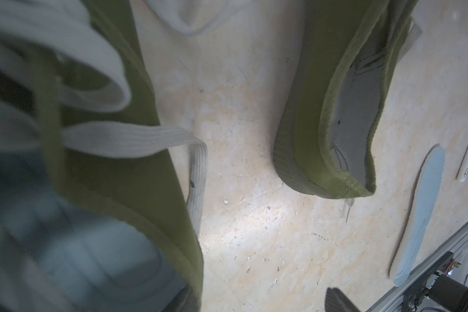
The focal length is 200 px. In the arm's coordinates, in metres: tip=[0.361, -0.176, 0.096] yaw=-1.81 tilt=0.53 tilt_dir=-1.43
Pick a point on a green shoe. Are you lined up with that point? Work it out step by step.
Green shoe: pixel (356, 31)
Going straight down, the gripper lands at: (208, 223)
Offset right in the image: about 0.062 m
Offset up in the image: about 0.116 m
Image right, in the arm's axes = (cos(yaw), sin(yaw)) = (cos(-1.81), sin(-1.81)) = (-0.237, -0.972)
Image up, in the arm's axes = (-sin(yaw), cos(yaw)) = (0.972, -0.237)
Move = offset right * image right + offset up * image up = 0.062 * (-0.237, -0.972) + 0.116 * (0.972, -0.237) = (0.098, -0.088) m
New position = tip + move = (0.361, -0.176) + (0.098, -0.088) = (0.459, -0.264) m
Length of the move = sqrt(0.098^2 + (-0.088)^2) = 0.132 m
Lined up (within 0.02 m)? 0.132 >= 0.02, so no
